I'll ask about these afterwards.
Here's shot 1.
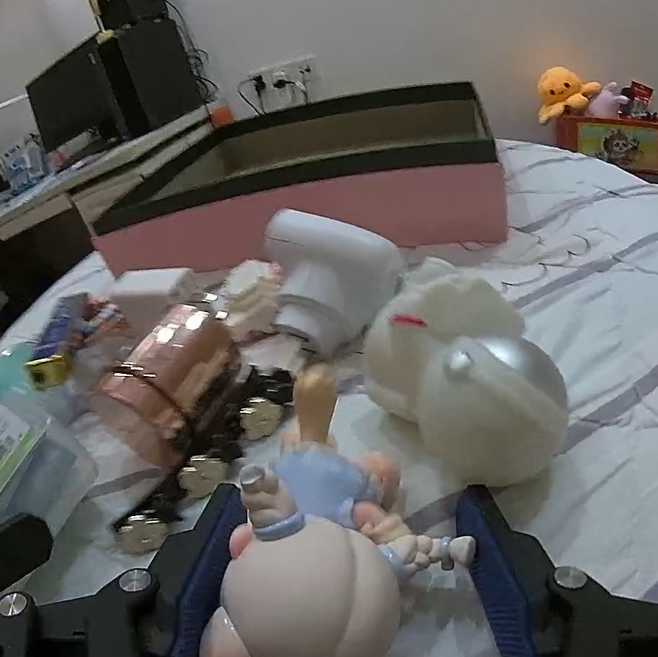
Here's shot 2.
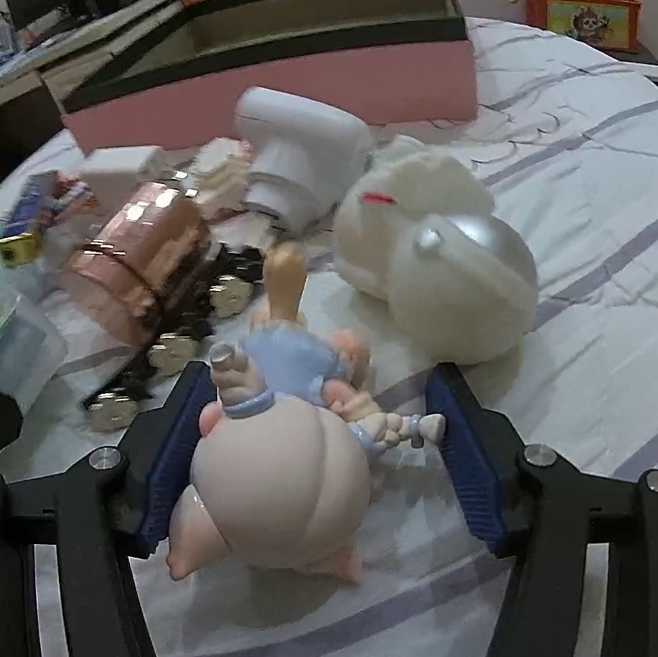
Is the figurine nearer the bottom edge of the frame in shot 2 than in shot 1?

no

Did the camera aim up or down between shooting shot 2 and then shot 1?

up

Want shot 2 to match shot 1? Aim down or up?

up

